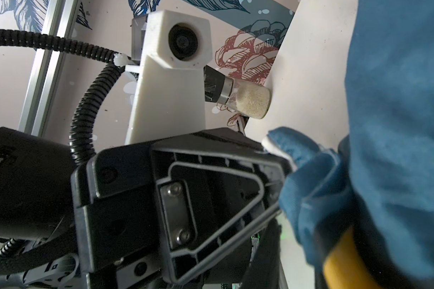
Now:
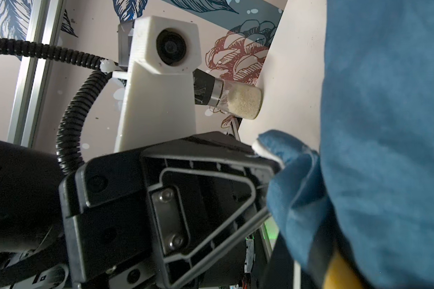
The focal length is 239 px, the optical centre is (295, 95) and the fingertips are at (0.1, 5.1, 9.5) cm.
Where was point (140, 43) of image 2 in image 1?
[153, 37]
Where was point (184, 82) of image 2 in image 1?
[195, 77]
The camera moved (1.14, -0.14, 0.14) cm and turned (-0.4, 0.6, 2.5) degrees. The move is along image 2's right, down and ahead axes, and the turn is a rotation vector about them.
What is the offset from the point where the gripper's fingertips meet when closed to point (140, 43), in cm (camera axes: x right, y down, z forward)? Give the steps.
Same point in image 1: (153, 37)
Lens distortion: small
Corrected for the turn = (153, 37) rotated by (0.4, -0.6, -2.5) degrees = (147, 41)
Shift in x = 147 − 140 = 7 px, too small to triangulate
Depth by eye ≈ 13.0 cm
Right of the camera ≈ -8.4 cm
Down from the camera ≈ -2.6 cm
Offset = (right, down, depth) − fingertips = (-8.4, -2.6, 13.0) − (0.1, 5.1, 9.5) = (-8.5, -7.7, 3.5) cm
Is that point where the fingertips would close? no
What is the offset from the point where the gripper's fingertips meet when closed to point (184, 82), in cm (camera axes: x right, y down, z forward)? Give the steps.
Same point in image 1: (195, 77)
Lens distortion: small
Corrected for the turn = (195, 77) rotated by (0.4, -0.6, -2.5) degrees = (191, 80)
Shift in x = 191 − 184 = 7 px, too small to triangulate
Depth by eye ≈ 15.2 cm
Right of the camera = (x − centre x) × depth / focal length = (184 − 295) × 15.2 / 239 = -7.1 cm
Down from the camera = (y − centre y) × depth / focal length = (82 − 95) × 15.2 / 239 = -0.8 cm
Offset = (right, down, depth) − fingertips = (-7.1, -0.8, 15.2) − (0.1, 5.1, 9.5) = (-7.2, -5.9, 5.7) cm
Is that point where the fingertips would close? no
